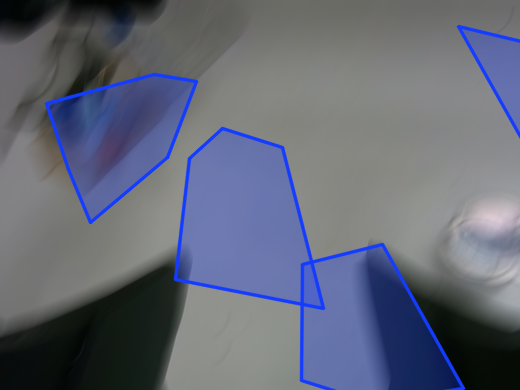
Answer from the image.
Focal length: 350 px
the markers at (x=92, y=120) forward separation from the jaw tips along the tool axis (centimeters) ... 32.8
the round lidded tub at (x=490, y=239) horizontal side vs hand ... right
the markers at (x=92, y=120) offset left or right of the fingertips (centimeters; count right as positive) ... -25.7
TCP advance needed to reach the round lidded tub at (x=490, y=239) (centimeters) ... 6.7
